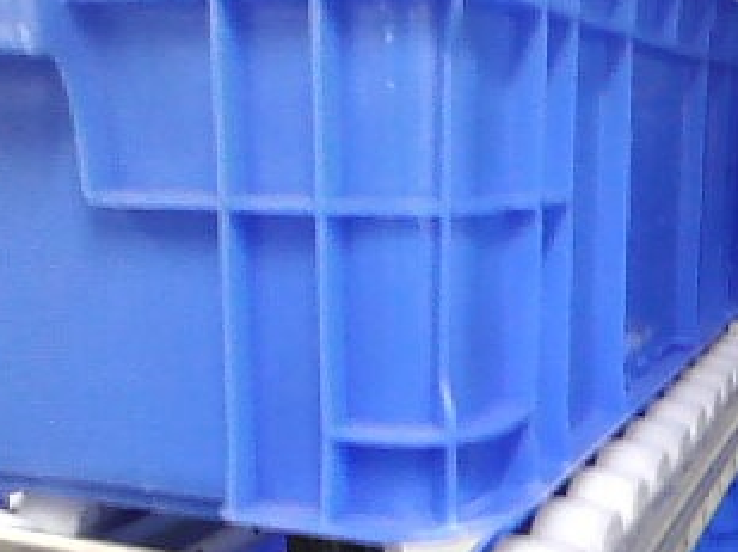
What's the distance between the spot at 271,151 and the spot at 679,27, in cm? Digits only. 23.1
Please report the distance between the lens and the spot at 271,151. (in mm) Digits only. 294
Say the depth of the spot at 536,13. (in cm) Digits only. 30.3
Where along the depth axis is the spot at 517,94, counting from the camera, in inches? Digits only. 12.0
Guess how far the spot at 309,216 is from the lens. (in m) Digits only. 0.288
